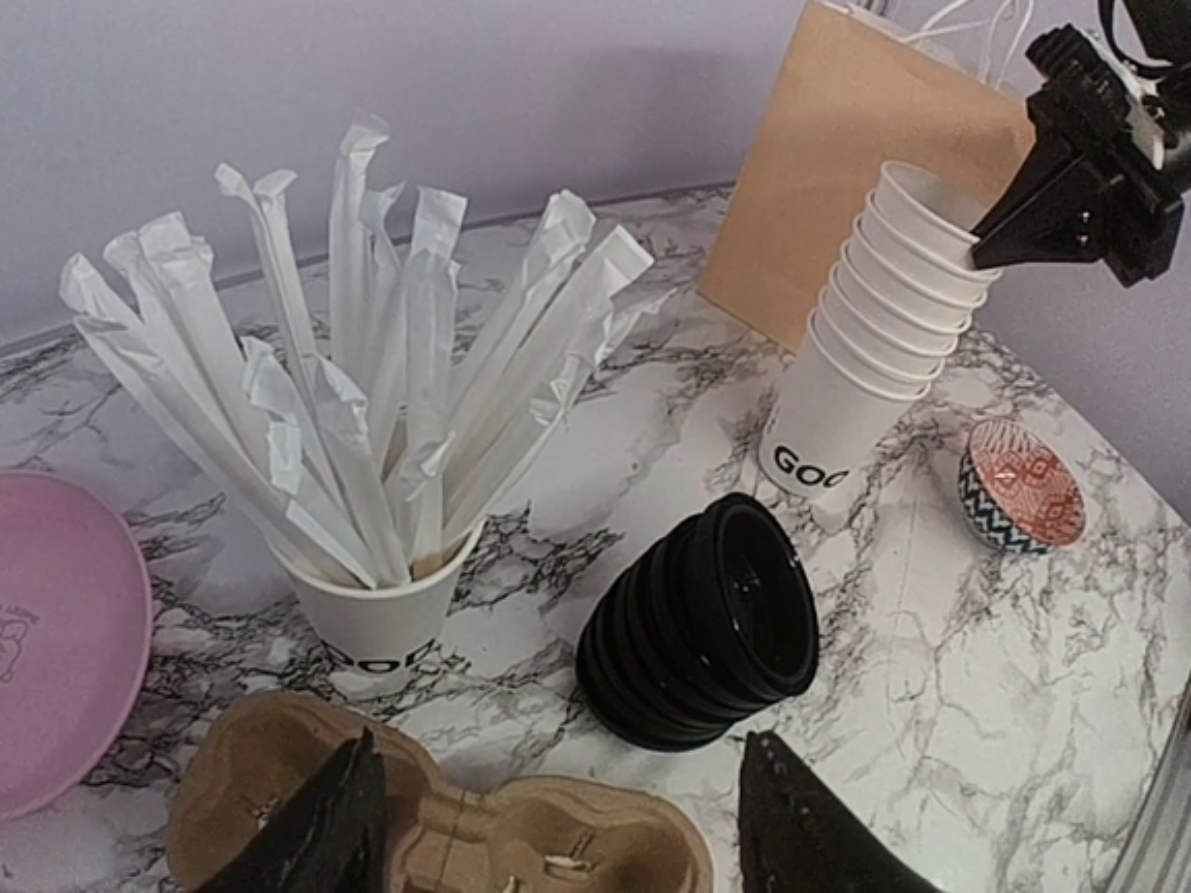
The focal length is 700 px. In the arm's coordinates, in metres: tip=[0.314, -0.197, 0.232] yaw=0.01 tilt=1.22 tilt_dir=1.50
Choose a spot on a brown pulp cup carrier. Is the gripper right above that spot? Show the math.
Brown pulp cup carrier: at (548, 832)
Where the gripper would land: below the image
Gap right in the image ≈ 0.035 m
Gap up in the image ≈ 0.030 m
Image right, in the arm's axes = (cos(yaw), sin(yaw)) = (cos(0.01), sin(0.01)) = (1.000, 0.010)
Image up, in the arm's axes = (-sin(yaw), cos(yaw)) = (-0.010, 1.000)
Move = gap right * image right + gap up * image up = 0.035 * (1.000, 0.010) + 0.030 * (-0.010, 1.000) = (0.035, 0.030) m
New position = tip + move = (0.314, -0.197) + (0.035, 0.030) = (0.349, -0.167) m
Distance to move = sqrt(0.035^2 + 0.030^2) = 0.046 m
Lined up (within 0.02 m)? 0.046 >= 0.02, so no
